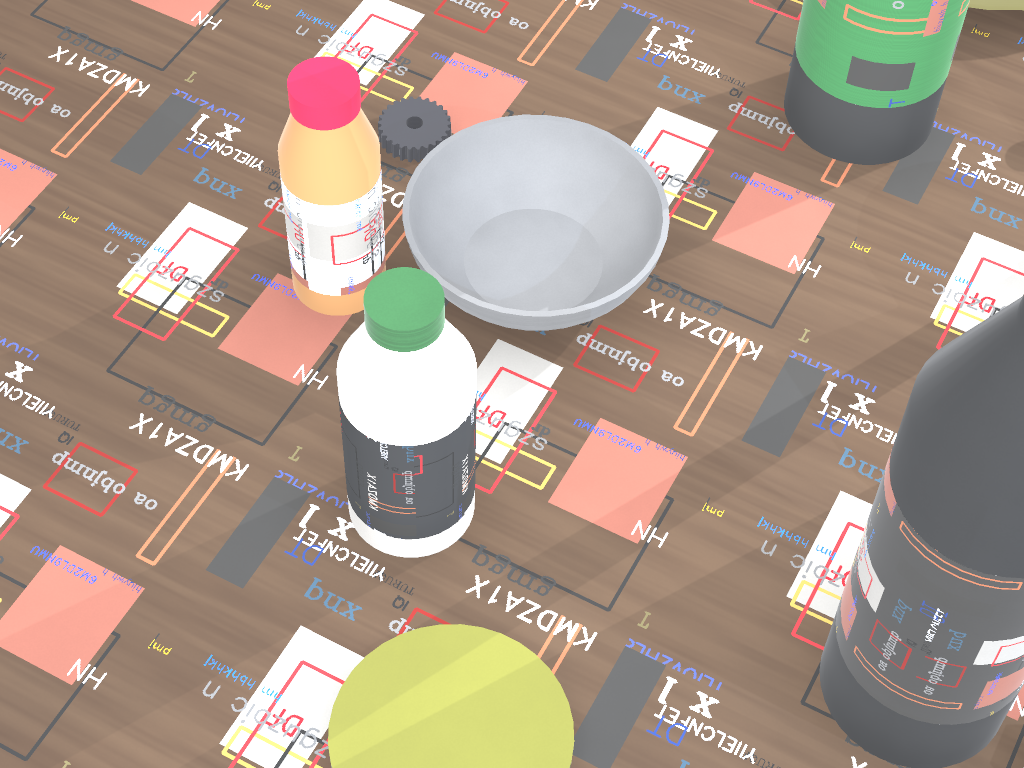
depth of the bottle at (408,418): 69.8 cm
the bowl at (535,220) depth value: 88.5 cm
est. distance the bowl at (535,220) to the gear at (413,128): 8.7 cm
greater camera distance (the gear at (413,128), pixel (393,511)): The gear at (413,128)
farther one between pixel (954,698) and pixel (548,119): Pixel (548,119)
